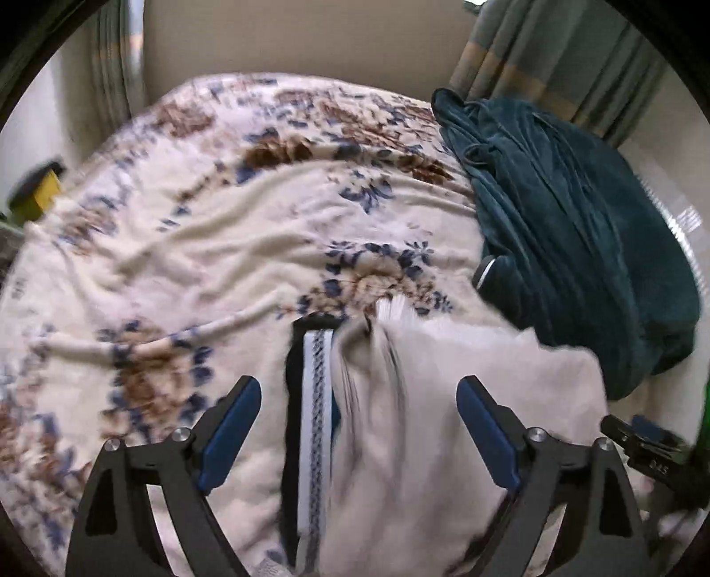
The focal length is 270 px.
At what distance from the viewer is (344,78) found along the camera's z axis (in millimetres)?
1022

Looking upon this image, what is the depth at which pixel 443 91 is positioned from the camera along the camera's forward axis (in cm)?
63.1

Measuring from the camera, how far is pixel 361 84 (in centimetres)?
104.3

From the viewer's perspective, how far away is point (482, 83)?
76.5 cm

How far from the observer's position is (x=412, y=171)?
497mm

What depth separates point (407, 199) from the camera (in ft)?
1.500

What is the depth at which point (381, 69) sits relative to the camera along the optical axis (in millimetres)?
955
